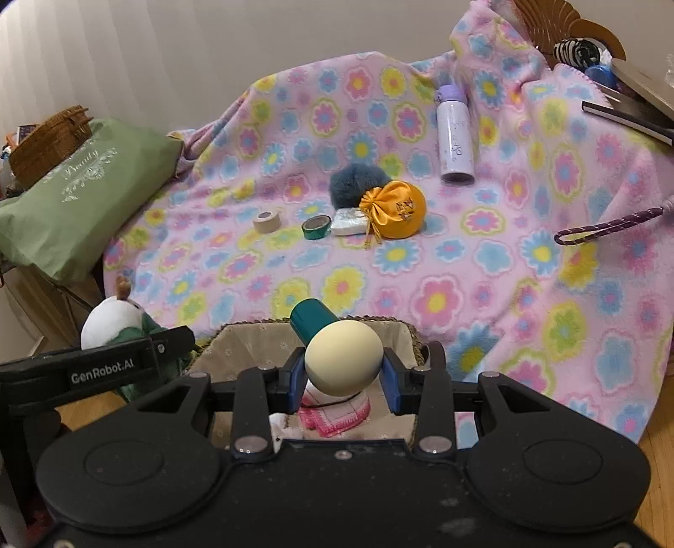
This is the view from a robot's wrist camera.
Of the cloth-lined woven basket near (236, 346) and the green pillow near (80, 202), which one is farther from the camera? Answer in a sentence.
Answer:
I'd go with the green pillow.
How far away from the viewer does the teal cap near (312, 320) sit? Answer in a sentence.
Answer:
I'd estimate 14.6 centimetres.
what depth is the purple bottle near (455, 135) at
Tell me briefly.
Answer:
49.3 centimetres.
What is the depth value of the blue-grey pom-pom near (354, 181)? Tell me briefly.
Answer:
Somewhere near 44.1 centimetres.
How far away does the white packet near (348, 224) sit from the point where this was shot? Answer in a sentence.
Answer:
The camera is 45.5 centimetres from the white packet near (348, 224).
